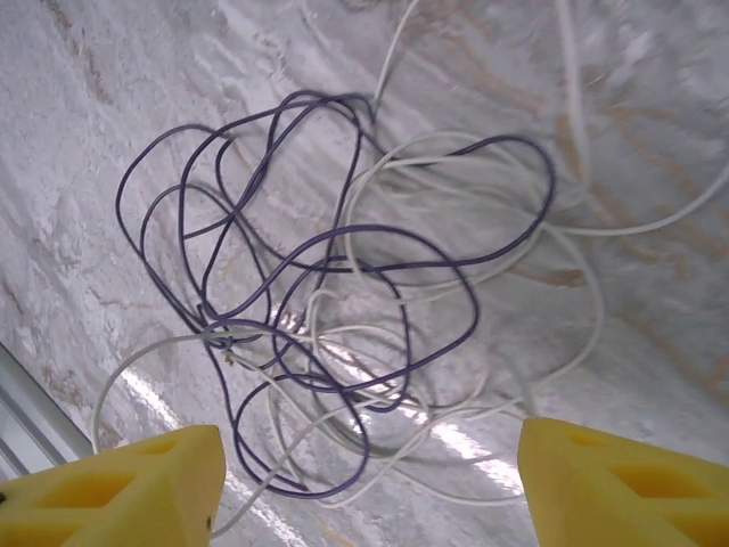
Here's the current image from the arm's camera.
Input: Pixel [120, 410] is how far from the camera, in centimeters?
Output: 22.7
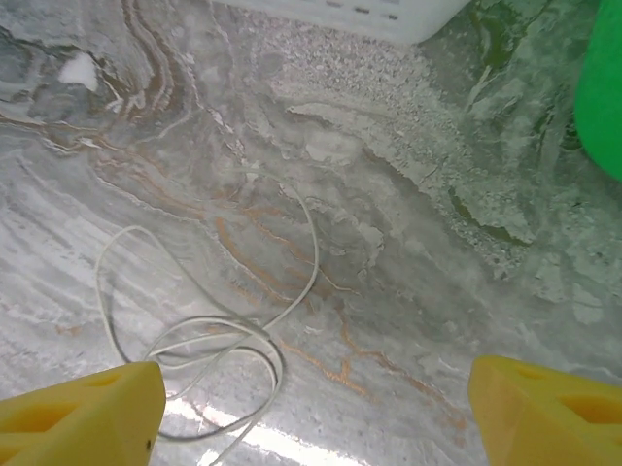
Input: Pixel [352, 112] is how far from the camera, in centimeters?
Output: 17.0
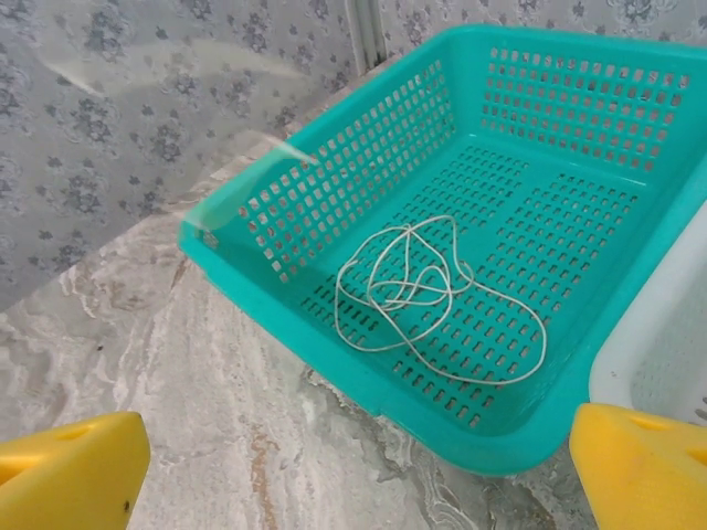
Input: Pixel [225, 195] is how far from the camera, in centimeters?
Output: 30.9
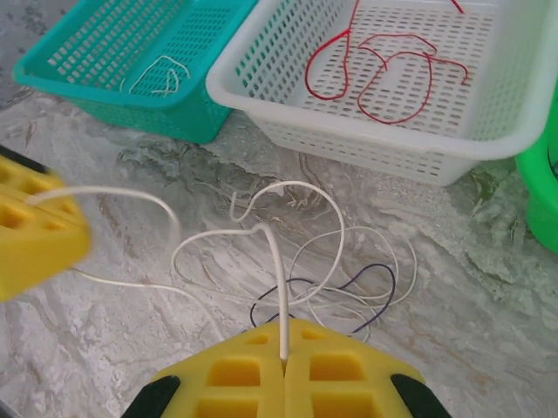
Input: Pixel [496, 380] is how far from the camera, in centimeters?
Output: 23.8
